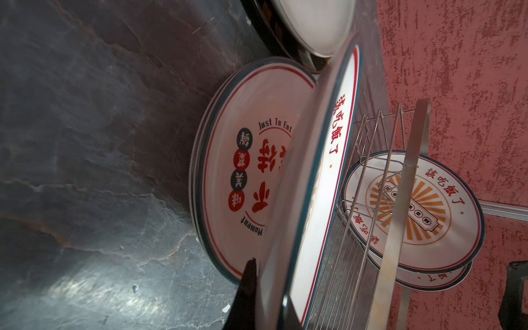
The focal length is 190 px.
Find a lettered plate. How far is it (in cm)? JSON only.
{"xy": [242, 171], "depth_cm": 16.0}
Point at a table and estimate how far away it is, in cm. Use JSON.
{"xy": [99, 143], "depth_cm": 10.3}
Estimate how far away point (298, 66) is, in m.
0.17
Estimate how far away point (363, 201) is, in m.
0.31
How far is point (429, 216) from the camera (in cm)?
27.6
